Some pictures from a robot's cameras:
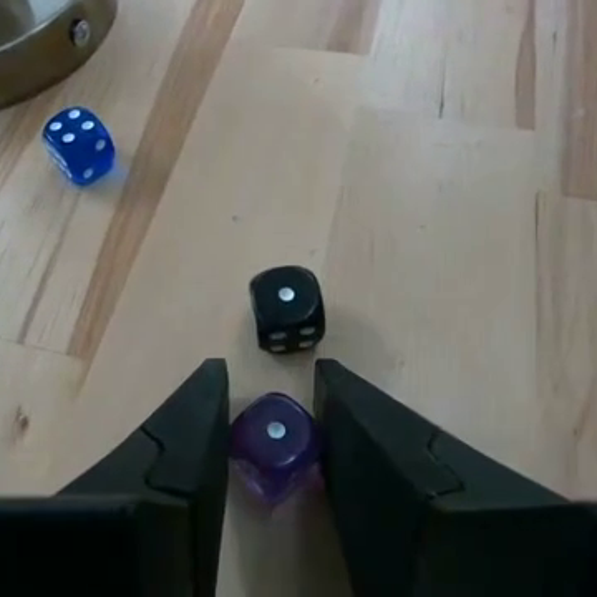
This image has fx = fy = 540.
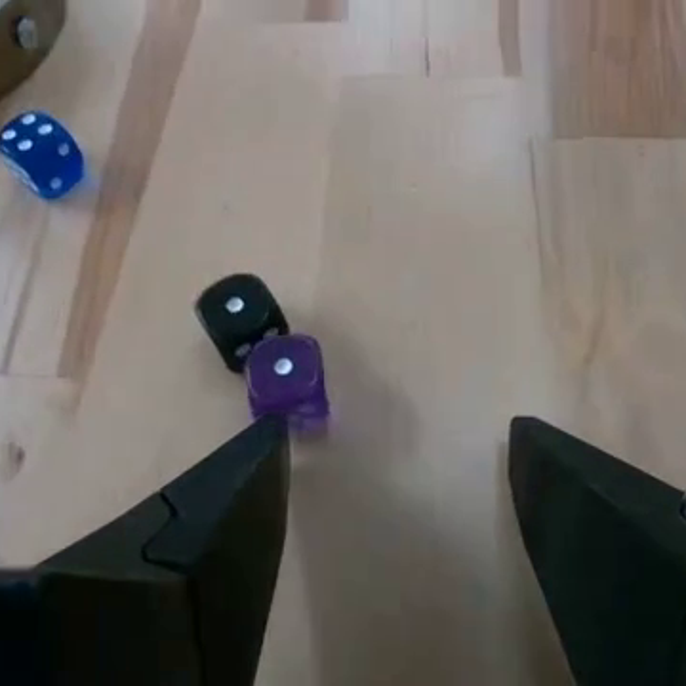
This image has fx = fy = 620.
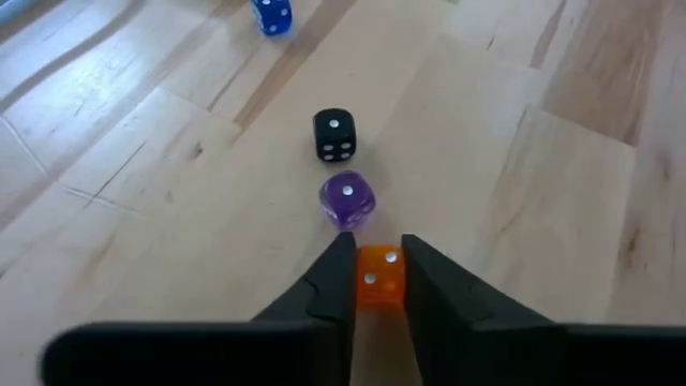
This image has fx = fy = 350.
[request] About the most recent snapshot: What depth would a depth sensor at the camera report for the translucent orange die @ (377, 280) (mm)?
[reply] 92mm
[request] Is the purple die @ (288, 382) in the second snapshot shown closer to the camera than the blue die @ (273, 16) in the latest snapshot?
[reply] yep
